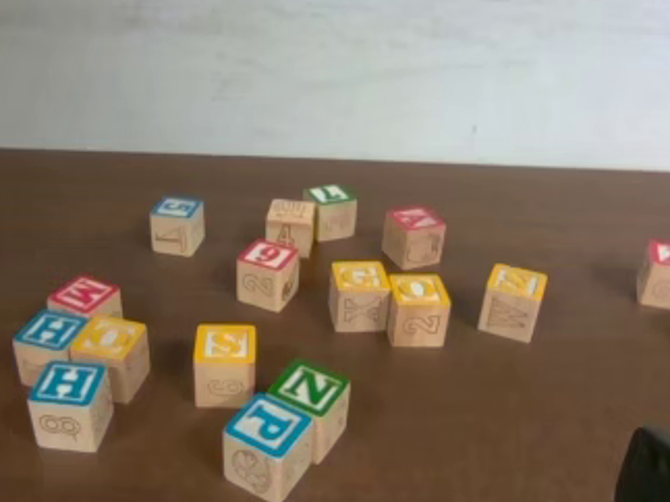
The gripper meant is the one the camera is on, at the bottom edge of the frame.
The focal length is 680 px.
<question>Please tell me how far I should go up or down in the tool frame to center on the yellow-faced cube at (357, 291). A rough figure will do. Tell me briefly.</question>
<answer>Shift 12 centimeters down.</answer>
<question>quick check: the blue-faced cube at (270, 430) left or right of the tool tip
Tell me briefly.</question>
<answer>Right, I think.</answer>
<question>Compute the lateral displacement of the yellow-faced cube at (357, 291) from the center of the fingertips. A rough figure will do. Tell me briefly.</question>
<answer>Roughly 6 centimeters right for the yellow-faced cube at (357, 291).</answer>
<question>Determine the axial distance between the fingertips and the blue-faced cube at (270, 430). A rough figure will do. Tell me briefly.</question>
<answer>15 centimeters forward.</answer>
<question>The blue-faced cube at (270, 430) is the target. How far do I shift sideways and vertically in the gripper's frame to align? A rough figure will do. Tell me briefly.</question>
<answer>Shift 1 centimeter right and 13 centimeters down.</answer>
